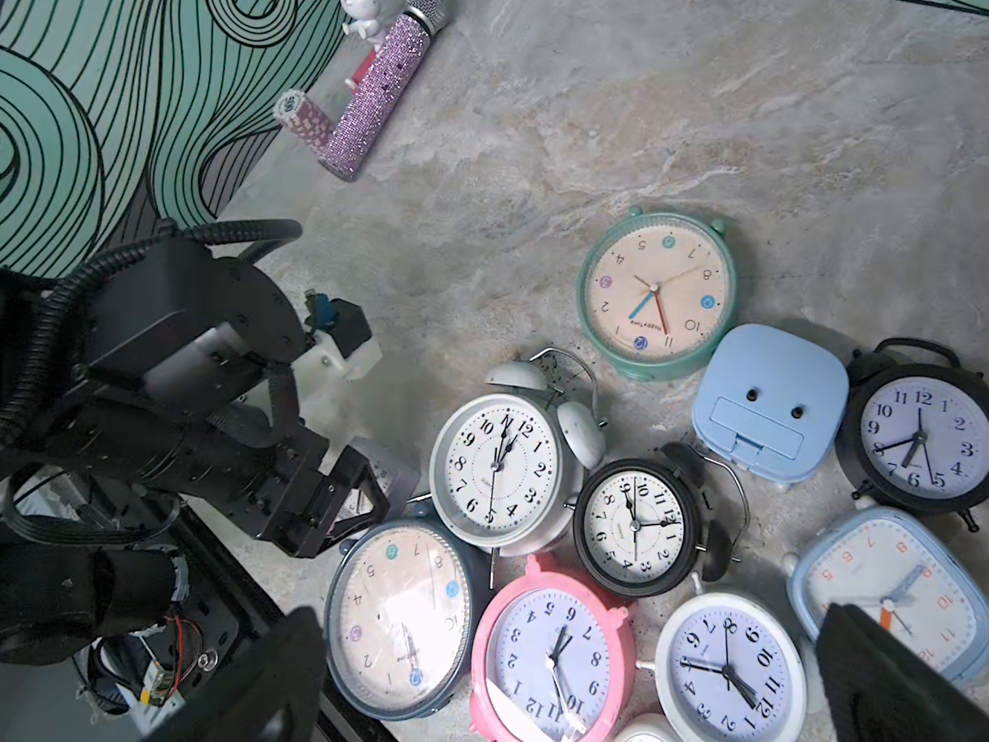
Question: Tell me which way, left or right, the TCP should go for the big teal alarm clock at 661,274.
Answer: right

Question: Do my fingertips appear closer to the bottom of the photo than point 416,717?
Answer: no

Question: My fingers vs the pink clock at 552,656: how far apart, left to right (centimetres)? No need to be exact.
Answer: left by 1

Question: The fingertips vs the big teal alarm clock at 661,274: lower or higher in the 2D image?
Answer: lower

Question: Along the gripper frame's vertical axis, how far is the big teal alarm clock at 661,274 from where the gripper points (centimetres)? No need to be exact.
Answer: down by 4

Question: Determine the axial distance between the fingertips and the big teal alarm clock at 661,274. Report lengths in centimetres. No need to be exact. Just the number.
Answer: 32

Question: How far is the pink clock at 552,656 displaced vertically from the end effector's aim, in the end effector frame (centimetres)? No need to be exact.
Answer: down by 23

